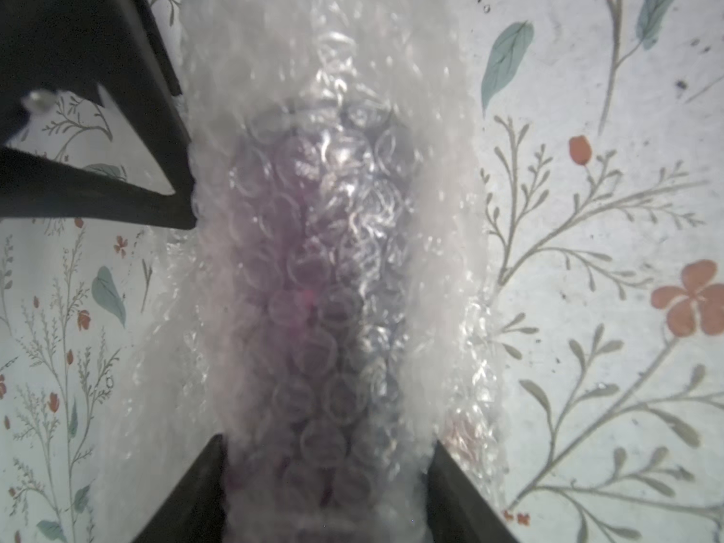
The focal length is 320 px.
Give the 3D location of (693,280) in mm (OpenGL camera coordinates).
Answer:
(89, -2, -97)

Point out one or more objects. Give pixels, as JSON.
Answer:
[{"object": "rolled bubble wrap", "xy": [339, 106]}, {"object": "wine bottle", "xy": [315, 302]}]

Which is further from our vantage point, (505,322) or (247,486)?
(505,322)

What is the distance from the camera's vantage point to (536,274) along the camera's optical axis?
108 mm

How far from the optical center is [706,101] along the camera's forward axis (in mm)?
96

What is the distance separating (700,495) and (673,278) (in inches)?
2.14

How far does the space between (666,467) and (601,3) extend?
0.408ft

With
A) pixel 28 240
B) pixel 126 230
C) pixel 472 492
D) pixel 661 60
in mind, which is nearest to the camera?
pixel 472 492

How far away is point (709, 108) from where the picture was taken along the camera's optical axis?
3.77 inches

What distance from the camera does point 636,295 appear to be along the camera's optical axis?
0.101 meters

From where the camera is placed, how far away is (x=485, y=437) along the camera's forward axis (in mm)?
112

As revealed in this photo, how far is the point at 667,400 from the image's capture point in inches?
3.90

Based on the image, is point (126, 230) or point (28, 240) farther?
point (28, 240)

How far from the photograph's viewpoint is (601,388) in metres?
0.103

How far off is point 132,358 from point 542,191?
0.611 feet

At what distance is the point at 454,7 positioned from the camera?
111 mm

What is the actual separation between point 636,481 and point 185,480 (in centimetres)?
12.2

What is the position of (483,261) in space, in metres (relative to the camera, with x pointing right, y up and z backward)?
(0.040, 0.003, -0.114)
